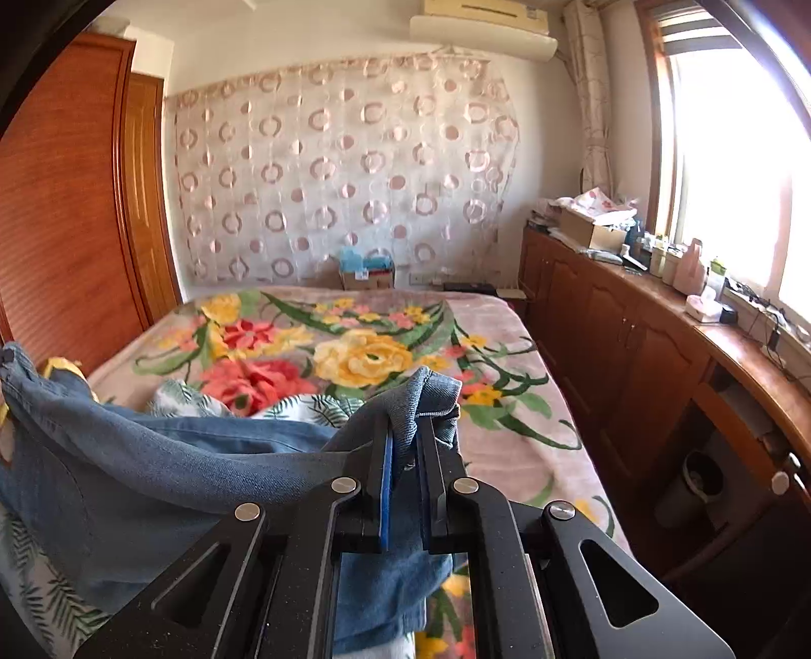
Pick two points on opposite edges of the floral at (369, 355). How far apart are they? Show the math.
Physical span ≈ 27.4 cm
Endpoints: (315, 364), (407, 350)
Apparent span = sqrt((407 - 315)^2 + (364 - 350)^2) = 93 px
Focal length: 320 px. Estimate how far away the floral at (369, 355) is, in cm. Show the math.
Distance = focal length * physical span / apparent span = 320 * 27.4 / 93 = 94.3 cm
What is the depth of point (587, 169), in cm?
135.3
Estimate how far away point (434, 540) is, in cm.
6.2
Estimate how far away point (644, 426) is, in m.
0.880
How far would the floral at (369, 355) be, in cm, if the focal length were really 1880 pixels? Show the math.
Distance = focal length * physical span / apparent span = 1880 * 27.4 / 93 = 553.9 cm
